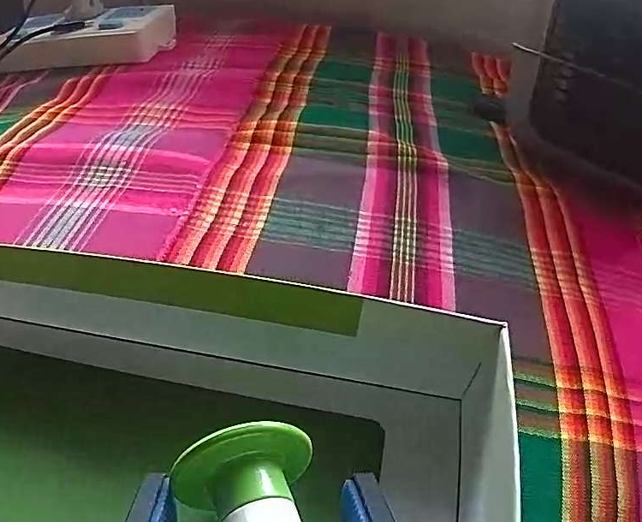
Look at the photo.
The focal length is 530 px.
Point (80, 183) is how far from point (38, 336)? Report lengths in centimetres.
9.6cm
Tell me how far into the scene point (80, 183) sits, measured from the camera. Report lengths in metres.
0.224m
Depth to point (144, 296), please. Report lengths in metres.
0.141m
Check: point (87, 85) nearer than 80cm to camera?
yes
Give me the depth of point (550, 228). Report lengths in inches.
9.1in
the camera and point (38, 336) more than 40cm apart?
no
